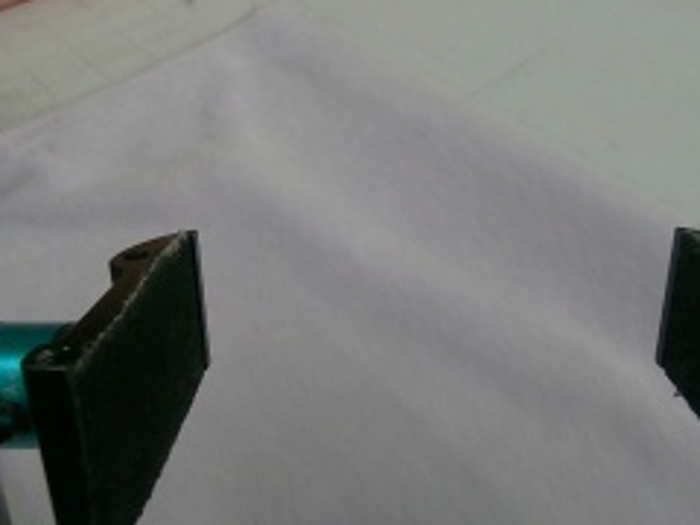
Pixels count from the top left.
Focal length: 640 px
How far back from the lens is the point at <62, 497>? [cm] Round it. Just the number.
7
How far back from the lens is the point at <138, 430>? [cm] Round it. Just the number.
8
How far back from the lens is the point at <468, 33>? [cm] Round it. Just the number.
30
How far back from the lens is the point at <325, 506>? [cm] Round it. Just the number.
16
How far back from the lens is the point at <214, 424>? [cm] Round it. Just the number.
18
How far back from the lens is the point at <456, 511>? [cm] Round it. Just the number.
16
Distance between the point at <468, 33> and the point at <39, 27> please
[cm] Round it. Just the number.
22
